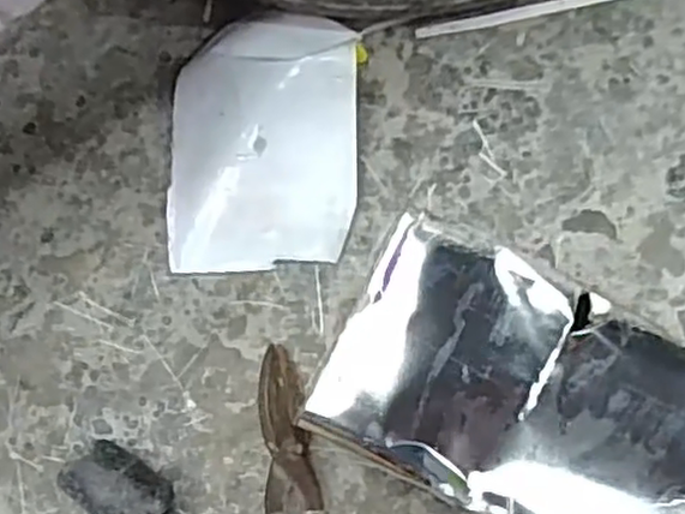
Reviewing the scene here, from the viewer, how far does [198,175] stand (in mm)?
597

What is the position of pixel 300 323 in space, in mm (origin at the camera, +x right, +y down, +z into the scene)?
(-32, 51, 590)

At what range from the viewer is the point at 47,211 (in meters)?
0.607

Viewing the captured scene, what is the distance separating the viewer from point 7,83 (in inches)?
24.75

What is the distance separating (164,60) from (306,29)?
111 mm

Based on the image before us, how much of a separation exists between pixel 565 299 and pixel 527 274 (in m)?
0.028

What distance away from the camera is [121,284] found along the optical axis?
0.593 meters

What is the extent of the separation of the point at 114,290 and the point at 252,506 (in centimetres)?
19.2

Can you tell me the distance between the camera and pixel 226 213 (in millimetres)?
595

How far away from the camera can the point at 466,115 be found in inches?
24.53

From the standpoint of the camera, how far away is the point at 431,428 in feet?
1.550

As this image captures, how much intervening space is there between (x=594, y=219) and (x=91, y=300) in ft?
1.236

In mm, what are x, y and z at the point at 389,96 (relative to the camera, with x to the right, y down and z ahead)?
(33, -116, 630)

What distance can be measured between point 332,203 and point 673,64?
10.71 inches

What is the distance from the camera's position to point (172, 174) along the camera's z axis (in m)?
0.607

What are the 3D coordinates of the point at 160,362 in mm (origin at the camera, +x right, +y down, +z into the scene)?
(-137, 79, 581)

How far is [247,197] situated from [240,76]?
3.43 inches

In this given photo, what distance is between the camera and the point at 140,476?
1.718ft
